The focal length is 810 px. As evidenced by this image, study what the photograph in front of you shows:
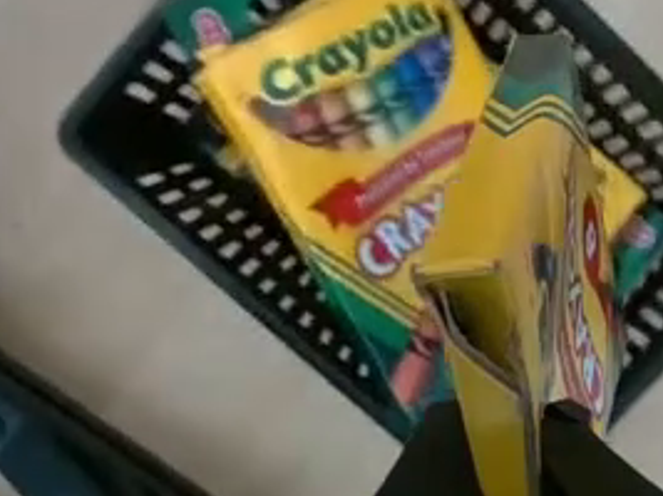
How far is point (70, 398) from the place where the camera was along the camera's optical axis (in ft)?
0.882

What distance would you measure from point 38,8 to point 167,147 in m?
0.083

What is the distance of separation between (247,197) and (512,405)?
0.138 meters

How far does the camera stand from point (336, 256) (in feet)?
0.638

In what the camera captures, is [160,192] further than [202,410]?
No

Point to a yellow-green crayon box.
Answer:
(537, 269)

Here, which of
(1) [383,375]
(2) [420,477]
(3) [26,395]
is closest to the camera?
(2) [420,477]

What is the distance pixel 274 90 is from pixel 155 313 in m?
0.100

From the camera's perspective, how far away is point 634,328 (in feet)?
0.696

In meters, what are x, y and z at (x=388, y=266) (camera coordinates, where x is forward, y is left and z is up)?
(0.197, -0.014, -0.005)

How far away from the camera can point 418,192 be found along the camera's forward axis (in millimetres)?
202

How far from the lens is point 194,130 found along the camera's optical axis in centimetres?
20.5

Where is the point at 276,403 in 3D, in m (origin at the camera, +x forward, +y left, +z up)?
(0.266, 0.018, -0.051)

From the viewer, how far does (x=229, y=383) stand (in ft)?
0.873

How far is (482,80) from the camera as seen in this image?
8.31 inches

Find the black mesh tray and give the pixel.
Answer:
(145, 182)

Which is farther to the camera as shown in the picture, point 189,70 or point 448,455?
point 189,70

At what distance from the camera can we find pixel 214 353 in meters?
0.265
